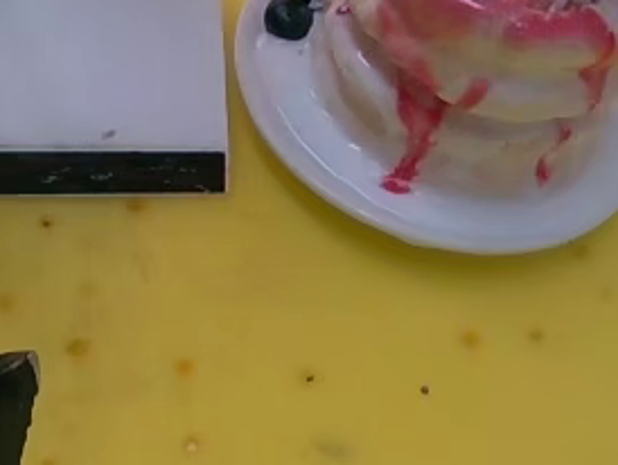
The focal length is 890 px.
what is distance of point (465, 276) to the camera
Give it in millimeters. 247 mm.
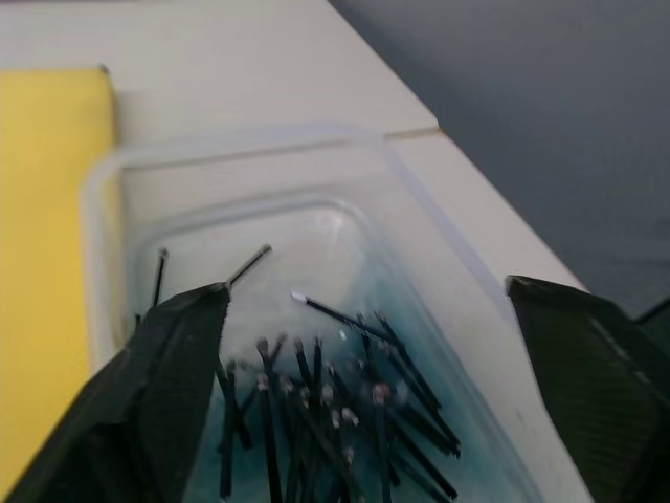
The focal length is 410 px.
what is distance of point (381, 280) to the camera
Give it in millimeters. 248 mm.
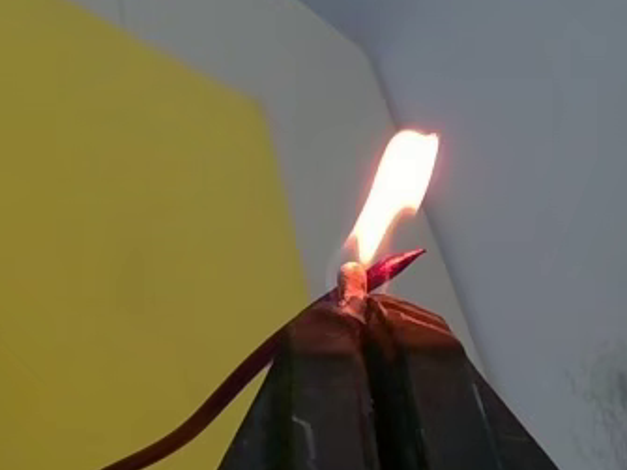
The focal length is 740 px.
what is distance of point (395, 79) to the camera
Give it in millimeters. 872 mm.
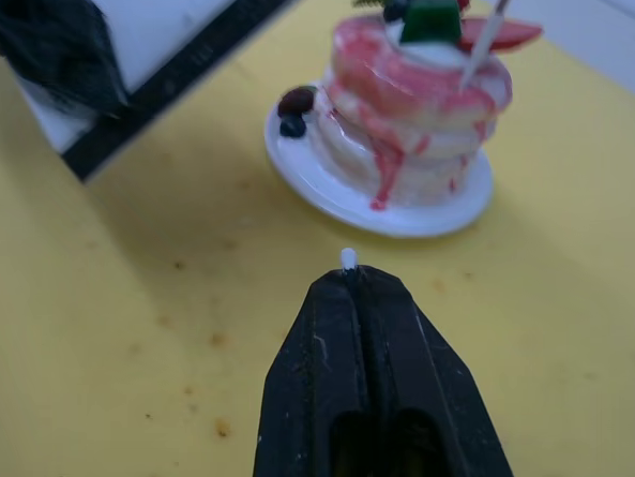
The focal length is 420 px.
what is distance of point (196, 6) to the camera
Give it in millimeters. 117 mm.
